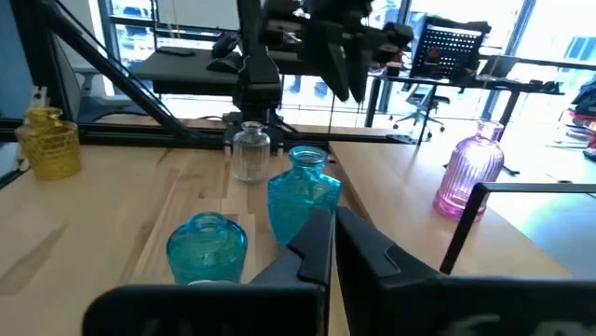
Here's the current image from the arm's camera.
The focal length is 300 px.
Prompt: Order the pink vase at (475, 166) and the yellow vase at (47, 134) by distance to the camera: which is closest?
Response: The pink vase is nearer.

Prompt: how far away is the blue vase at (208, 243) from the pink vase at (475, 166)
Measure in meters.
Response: ~0.324 meters

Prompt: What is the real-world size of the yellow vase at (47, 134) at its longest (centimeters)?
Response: I'd guess 10.8 centimeters.

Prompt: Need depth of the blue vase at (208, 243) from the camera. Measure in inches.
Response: About 10.3 inches from the camera.

